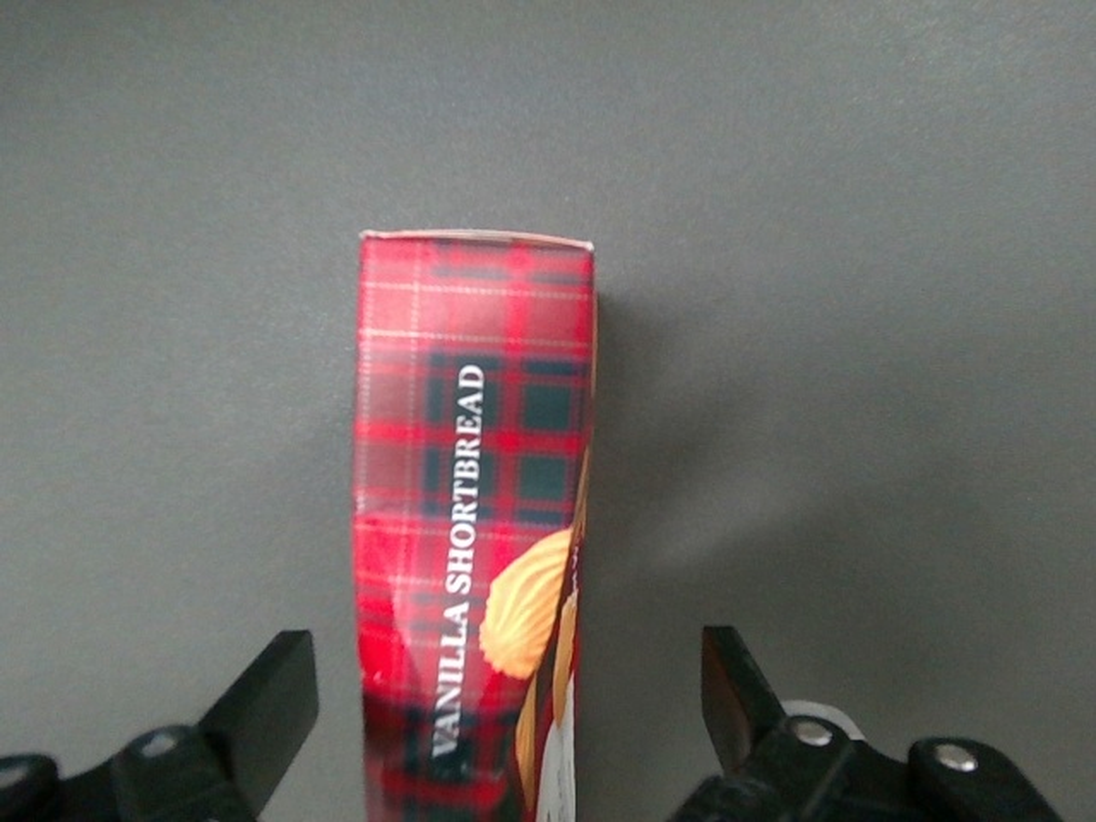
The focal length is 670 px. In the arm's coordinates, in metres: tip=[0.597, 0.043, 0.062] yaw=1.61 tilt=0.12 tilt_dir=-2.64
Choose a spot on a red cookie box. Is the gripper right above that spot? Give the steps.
Red cookie box: at (473, 497)
Spot straight below the gripper: (503, 632)
Offset right in the image ≈ 0.003 m
Offset up in the image ≈ 0.044 m
Image right, in the arm's axes = (cos(yaw), sin(yaw)) = (cos(1.61), sin(1.61)) = (-0.039, 0.999)
Image up, in the arm's axes = (-sin(yaw), cos(yaw)) = (-0.999, -0.039)
Move = offset right × image right + offset up × image up = 0.003 × (-0.039, 0.999) + 0.044 × (-0.999, -0.039) = (-0.044, 0.001) m
Goal = tip + move = (0.597, 0.043) + (-0.044, 0.001) = (0.553, 0.044) m
Length of the move = √((-0.044)² + 0.001²) = 0.044 m
Lined up (within 0.02 m)? 0.044 ≥ 0.02, so no
